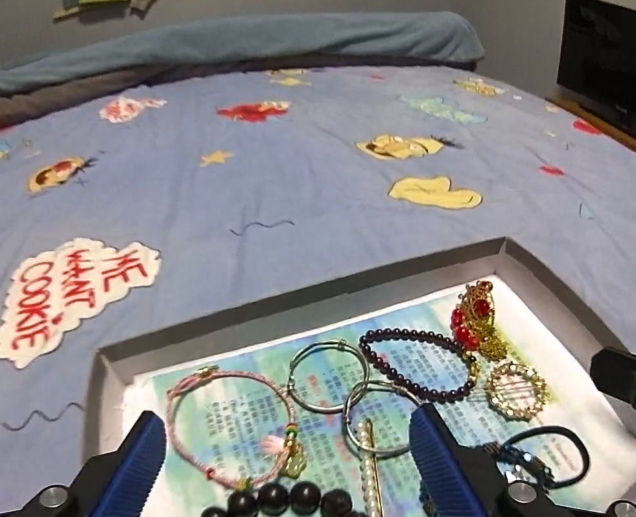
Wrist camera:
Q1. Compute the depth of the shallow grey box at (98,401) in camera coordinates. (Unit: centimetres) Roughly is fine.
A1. 18 cm

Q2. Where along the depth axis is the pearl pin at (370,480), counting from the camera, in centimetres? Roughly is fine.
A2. 17 cm

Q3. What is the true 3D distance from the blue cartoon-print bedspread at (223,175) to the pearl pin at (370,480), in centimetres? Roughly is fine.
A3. 37 cm

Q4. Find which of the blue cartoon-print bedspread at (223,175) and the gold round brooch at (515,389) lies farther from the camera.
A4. the blue cartoon-print bedspread

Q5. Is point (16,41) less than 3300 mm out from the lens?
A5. yes

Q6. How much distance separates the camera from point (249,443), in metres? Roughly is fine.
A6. 0.19 m

